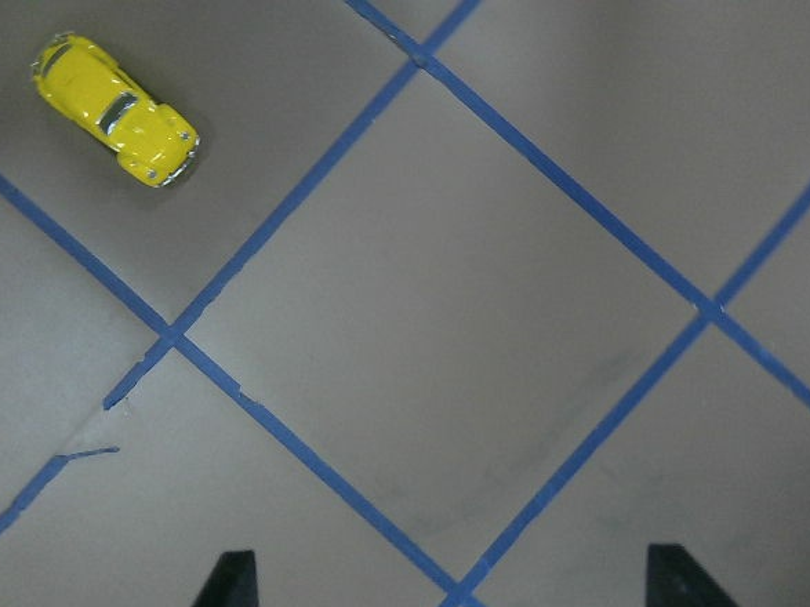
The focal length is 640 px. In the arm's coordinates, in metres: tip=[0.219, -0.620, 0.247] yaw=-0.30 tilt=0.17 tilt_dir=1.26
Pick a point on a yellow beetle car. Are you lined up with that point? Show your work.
Yellow beetle car: at (80, 79)
Where the gripper would land: (420, 445)
Offset right in the image ~ -0.196 m
Offset up in the image ~ 0.222 m
Image right, in the arm's axes = (cos(yaw), sin(yaw)) = (cos(-0.30), sin(-0.30)) = (0.955, -0.296)
Image up, in the arm's axes = (-sin(yaw), cos(yaw)) = (0.296, 0.955)
Move = offset right * image right + offset up * image up = -0.196 * (0.955, -0.296) + 0.222 * (0.296, 0.955) = (-0.121, 0.270) m
Target = tip + move = (0.219, -0.620) + (-0.121, 0.270) = (0.098, -0.350) m
Length of the move = sqrt((-0.121)**2 + 0.270**2) = 0.296 m
Lined up (within 0.02 m)? 0.296 >= 0.02, so no
